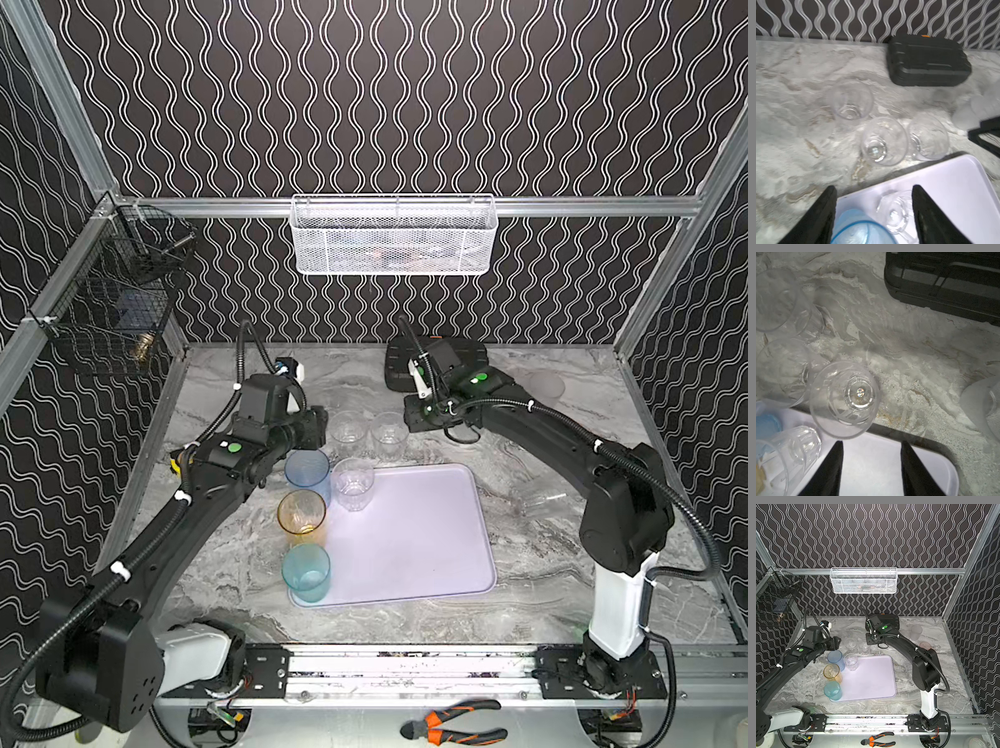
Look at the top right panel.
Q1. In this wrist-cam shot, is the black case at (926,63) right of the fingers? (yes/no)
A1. Yes.

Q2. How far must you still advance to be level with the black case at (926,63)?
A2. ~328 mm.

